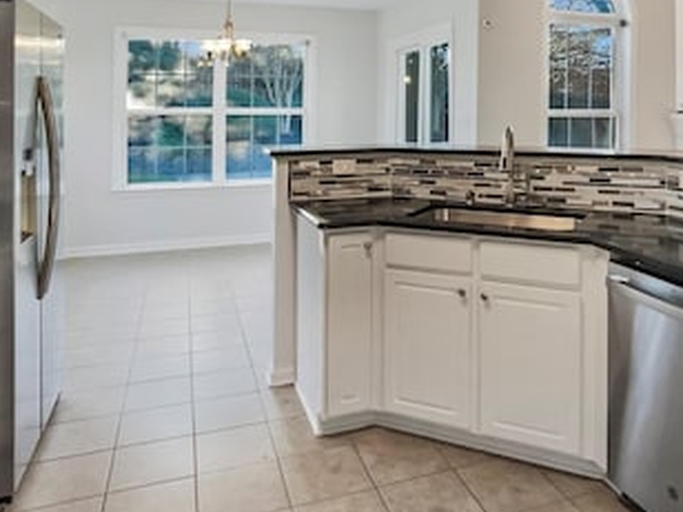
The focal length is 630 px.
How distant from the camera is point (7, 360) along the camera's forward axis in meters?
2.38

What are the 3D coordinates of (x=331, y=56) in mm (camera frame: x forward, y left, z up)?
(6801, 92, 2219)

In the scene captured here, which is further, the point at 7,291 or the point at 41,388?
the point at 41,388

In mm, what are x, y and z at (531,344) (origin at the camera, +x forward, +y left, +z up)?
(2382, -727, -328)

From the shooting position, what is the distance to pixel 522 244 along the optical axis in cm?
232

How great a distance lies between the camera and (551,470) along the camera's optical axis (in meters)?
2.50

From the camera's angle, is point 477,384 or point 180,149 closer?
point 477,384

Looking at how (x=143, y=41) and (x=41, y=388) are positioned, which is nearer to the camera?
(x=41, y=388)

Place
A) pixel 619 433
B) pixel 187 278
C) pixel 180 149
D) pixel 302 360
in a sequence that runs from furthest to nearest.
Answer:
pixel 180 149 → pixel 187 278 → pixel 302 360 → pixel 619 433

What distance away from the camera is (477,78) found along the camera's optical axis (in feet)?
15.0

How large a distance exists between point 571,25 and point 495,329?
3325 millimetres

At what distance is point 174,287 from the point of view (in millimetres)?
5310

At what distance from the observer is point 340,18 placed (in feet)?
22.2

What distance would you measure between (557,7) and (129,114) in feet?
13.9

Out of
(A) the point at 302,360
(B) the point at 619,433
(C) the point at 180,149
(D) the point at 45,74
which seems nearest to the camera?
(B) the point at 619,433

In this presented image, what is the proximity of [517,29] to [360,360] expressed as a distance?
3083mm

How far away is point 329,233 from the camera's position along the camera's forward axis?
2.63 m

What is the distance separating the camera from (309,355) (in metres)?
3.01

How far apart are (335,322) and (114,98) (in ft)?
15.0

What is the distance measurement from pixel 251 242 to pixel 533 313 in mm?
4863

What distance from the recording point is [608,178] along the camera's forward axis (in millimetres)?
2702

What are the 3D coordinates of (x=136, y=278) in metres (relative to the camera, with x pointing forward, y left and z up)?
(5.61, 1.69, -0.15)

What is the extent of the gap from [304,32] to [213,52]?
1.46 metres
